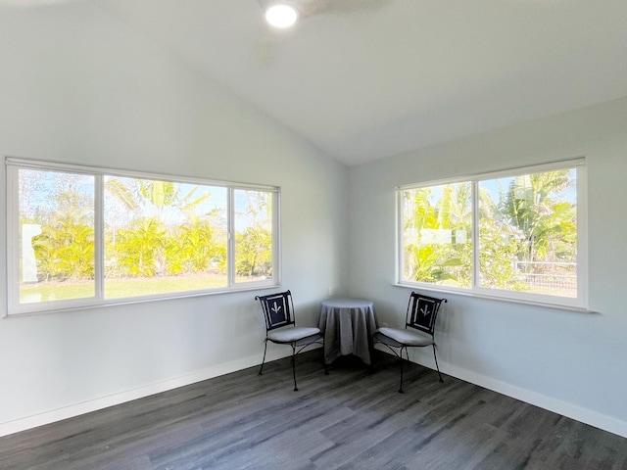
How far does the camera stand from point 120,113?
2.74 meters

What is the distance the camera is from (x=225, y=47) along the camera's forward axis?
9.07ft

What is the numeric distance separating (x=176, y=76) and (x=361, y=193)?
8.16ft

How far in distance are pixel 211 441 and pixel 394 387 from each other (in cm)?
170

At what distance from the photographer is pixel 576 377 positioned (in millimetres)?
2463

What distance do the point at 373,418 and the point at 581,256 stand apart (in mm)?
2088

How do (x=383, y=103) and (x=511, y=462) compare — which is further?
(x=383, y=103)

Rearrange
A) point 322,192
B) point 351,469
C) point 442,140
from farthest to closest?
1. point 322,192
2. point 442,140
3. point 351,469

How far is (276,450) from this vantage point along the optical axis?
2.13 metres

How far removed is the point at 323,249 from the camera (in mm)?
4148

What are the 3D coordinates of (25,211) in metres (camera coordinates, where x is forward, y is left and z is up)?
(2.43, 2.22, 0.19)

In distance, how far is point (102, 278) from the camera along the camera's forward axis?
272 cm

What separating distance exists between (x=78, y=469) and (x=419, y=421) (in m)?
2.35

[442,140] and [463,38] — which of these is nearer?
[463,38]

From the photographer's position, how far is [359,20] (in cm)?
221

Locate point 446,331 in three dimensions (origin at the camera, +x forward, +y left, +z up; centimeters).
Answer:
(331, -140, -102)

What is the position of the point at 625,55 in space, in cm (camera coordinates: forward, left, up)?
(199, -197, 114)

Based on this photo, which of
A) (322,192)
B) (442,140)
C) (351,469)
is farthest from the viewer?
(322,192)

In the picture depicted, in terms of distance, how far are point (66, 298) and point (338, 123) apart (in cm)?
302

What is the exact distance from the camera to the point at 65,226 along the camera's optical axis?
2570mm

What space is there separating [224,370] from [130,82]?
2.92 metres

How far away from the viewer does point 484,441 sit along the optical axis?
7.27 ft
